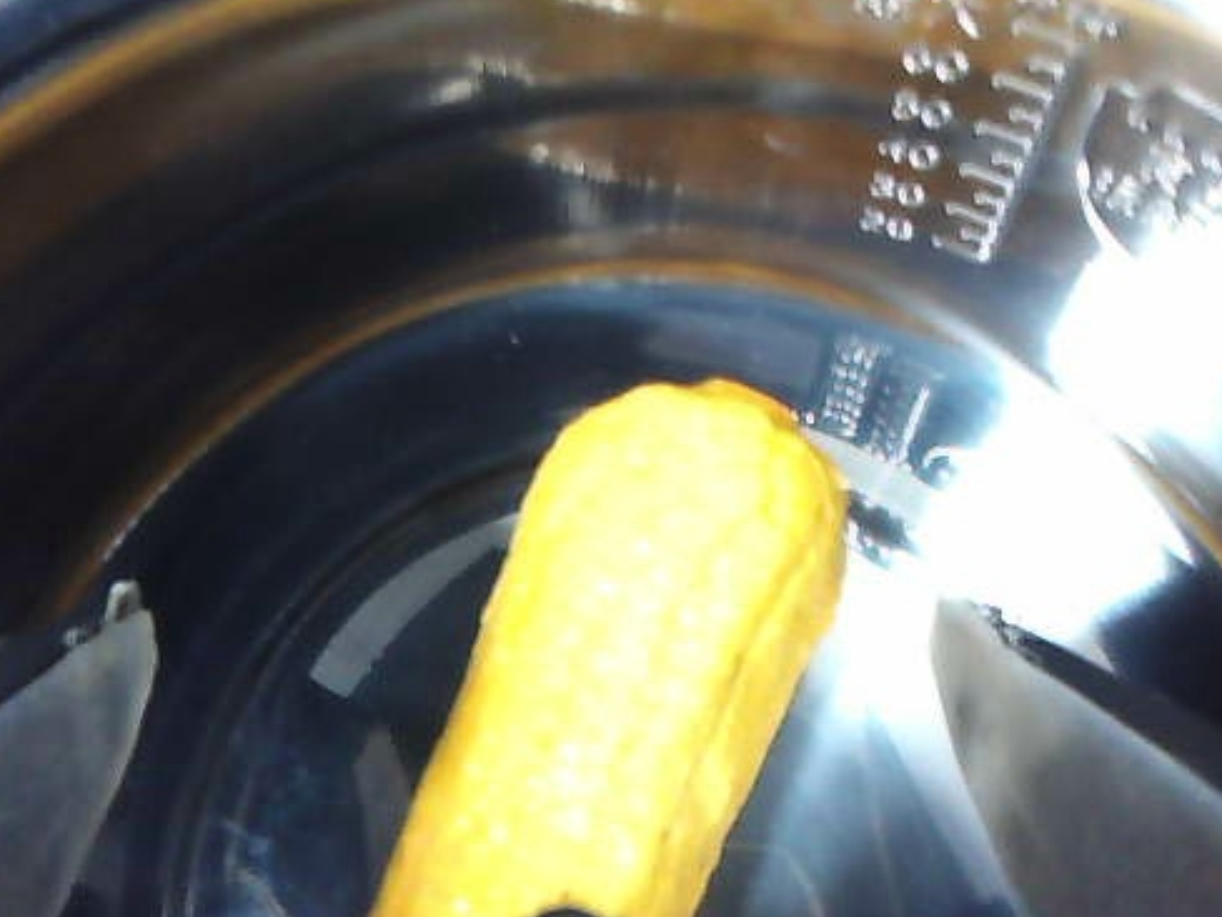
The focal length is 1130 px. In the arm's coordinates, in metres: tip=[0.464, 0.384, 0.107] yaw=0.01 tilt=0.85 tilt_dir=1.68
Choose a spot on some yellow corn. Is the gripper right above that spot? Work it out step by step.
Yellow corn: at (659, 610)
Where the gripper would land: (547, 618)
Offset right in the image ≈ 0.013 m
Offset up in the image ≈ -0.001 m
Image right, in the arm's axes = (cos(yaw), sin(yaw)) = (cos(0.01), sin(0.01)) = (1.000, 0.010)
Image up, in the arm's axes = (-sin(yaw), cos(yaw)) = (-0.010, 1.000)
Move = offset right × image right + offset up × image up = 0.013 × (1.000, 0.010) + (-0.001) × (-0.010, 1.000) = (0.013, -0.001) m
Goal = tip + move = (0.464, 0.384) + (0.013, -0.001) = (0.477, 0.383) m
Distance to move = √(0.013² + (-0.001)²) = 0.013 m
Lined up (within 0.02 m)? 0.013 < 0.02, so yes
